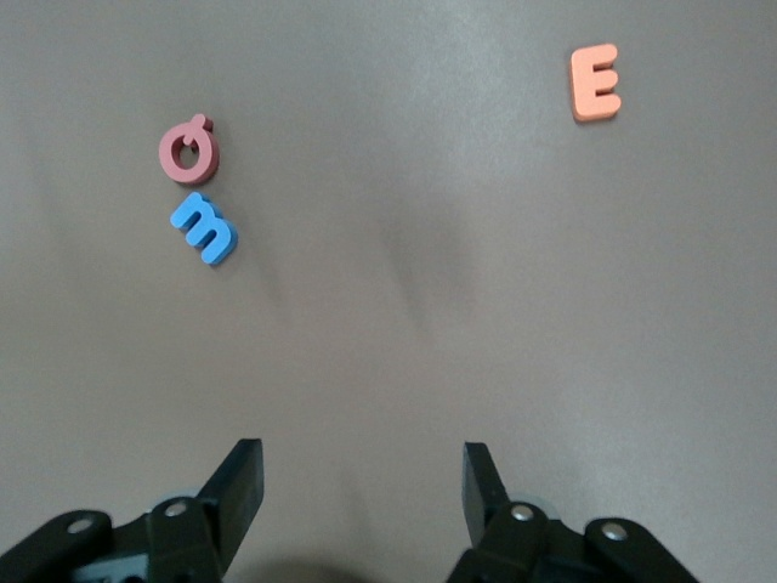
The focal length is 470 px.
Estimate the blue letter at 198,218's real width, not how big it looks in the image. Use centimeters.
2.4 centimeters
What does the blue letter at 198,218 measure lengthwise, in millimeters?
38 millimeters
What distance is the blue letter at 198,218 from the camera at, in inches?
10.5 inches
